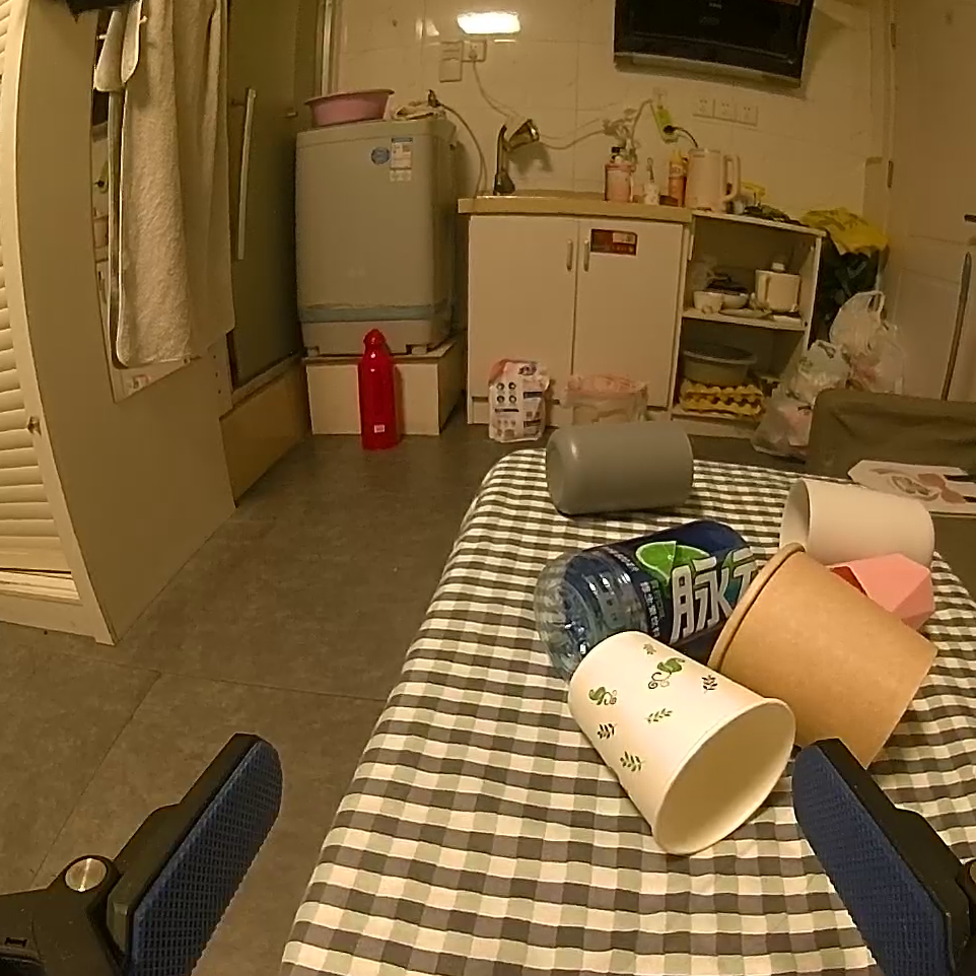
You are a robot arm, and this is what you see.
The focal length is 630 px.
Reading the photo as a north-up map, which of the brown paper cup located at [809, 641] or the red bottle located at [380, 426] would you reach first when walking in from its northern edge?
The red bottle
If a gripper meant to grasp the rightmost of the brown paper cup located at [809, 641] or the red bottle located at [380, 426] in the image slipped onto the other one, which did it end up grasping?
The red bottle
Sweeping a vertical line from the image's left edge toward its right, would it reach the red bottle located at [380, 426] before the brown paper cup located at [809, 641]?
Yes
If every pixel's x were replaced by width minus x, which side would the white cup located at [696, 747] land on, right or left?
Left
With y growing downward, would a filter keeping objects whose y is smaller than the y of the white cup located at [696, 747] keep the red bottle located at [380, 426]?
Yes
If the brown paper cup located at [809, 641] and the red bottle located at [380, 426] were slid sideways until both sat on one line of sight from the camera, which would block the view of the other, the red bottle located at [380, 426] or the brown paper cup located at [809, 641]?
The brown paper cup
